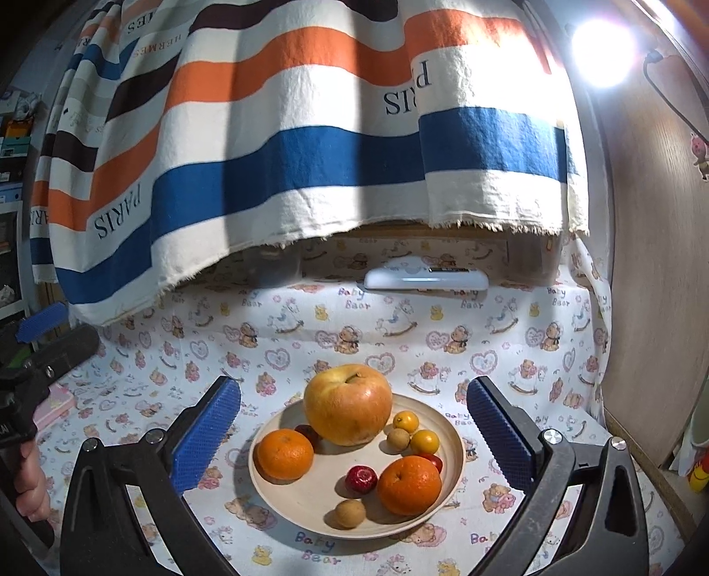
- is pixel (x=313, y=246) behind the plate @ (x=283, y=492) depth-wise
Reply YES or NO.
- YES
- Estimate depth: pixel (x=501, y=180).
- It's about 20.0 cm away.
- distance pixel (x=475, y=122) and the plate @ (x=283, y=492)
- Close to 36.4 cm.
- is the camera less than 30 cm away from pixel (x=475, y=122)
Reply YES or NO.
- YES
